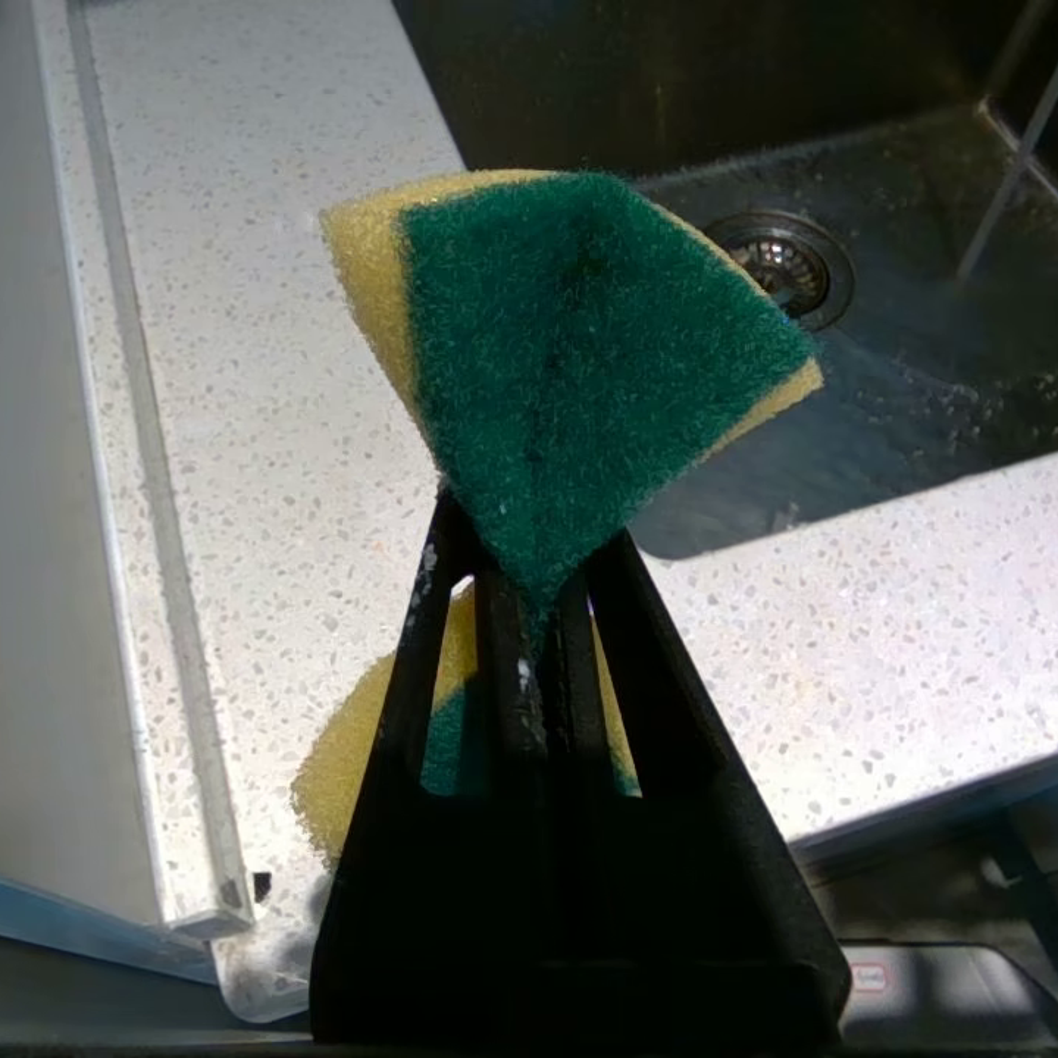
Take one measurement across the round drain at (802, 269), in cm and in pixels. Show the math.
True size ≈ 10.5 cm
Endpoints: (745, 213), (843, 309)
Size in pixels = √((843 - 745)² + (309 - 213)²) = 137 px
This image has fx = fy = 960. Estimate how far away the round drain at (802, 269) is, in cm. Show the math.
Depth = focal length × true size / size in pixels = 960 × 10.5 / 137 = 73.6 cm
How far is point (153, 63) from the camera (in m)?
0.493
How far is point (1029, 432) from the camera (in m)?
0.616
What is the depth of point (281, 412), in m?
0.380
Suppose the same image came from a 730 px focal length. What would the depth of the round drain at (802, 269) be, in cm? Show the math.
Depth = focal length × true size / size in pixels = 730 × 10.5 / 137 = 55.9 cm
